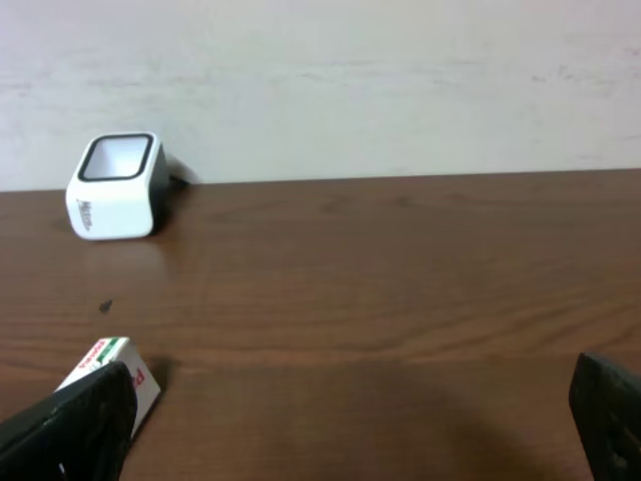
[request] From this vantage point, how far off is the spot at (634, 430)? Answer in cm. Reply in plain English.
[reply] It's 7.2cm away.
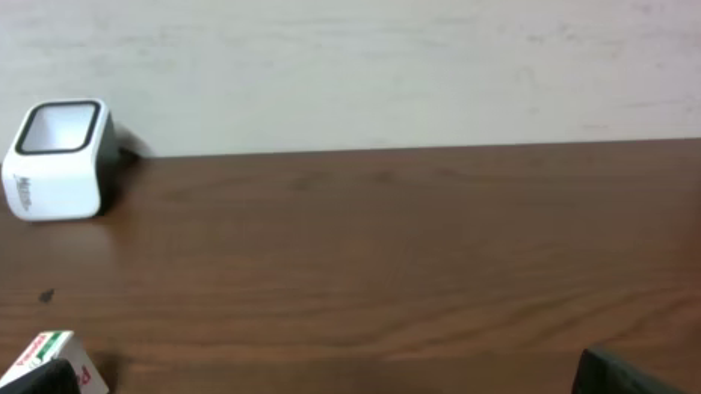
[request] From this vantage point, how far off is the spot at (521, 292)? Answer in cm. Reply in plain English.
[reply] It's 38.0cm away.
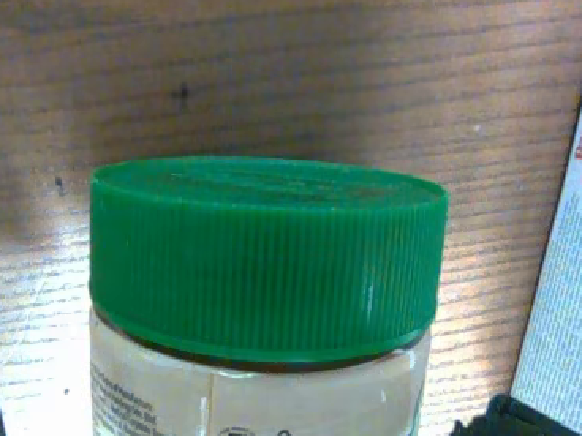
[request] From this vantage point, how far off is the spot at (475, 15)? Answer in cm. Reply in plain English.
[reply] It's 13.8cm away.
